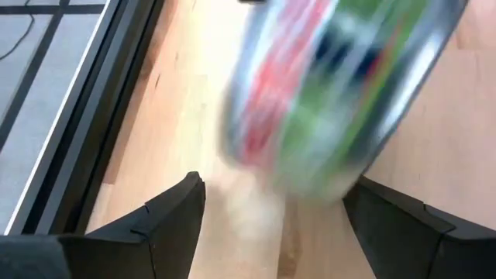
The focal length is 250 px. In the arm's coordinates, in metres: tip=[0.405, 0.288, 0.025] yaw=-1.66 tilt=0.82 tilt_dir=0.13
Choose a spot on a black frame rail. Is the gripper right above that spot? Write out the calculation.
Black frame rail: pixel (54, 210)
Where the gripper would land: (277, 191)
Offset right in the image ≈ -0.099 m
Offset up in the image ≈ -0.009 m
Image right, in the arm's axes = (cos(yaw), sin(yaw)) = (cos(-1.66), sin(-1.66)) = (-0.089, -0.996)
Image up, in the arm's axes = (-sin(yaw), cos(yaw)) = (0.996, -0.089)
Move = offset right × image right + offset up × image up = -0.099 × (-0.089, -0.996) + (-0.009) × (0.996, -0.089) = (0.000, 0.099) m
Target = tip + move = (0.405, 0.288) + (0.000, 0.099) = (0.405, 0.387) m
Distance to move = √(0.000² + 0.099²) = 0.099 m
Lined up (within 0.02 m)? 0.099 ≥ 0.02, so no
